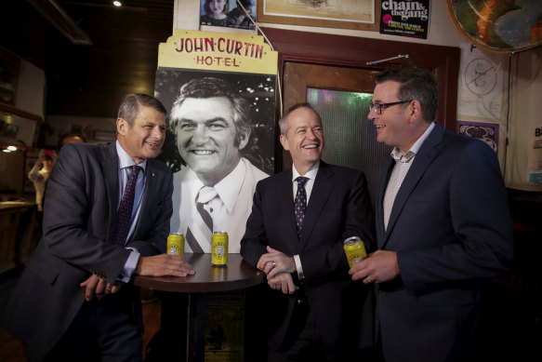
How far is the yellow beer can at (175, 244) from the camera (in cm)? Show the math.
Endpoints: (175, 232), (175, 255)
Real span ~ 11.9 cm
Apparent span = 255 - 232 = 23 px
Focal length ~ 340 px
Distance = focal length * real span / apparent span = 340 * 11.9 / 23 = 175.9 cm
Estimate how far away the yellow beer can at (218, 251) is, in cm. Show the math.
Endpoints: (220, 231), (219, 266)
Real span ~ 18.4 cm
Apparent span = sqrt((220 - 219)**2 + (266 - 231)**2) = 35 px
Distance = focal length * real span / apparent span = 340 * 18.4 / 35 = 178.7 cm
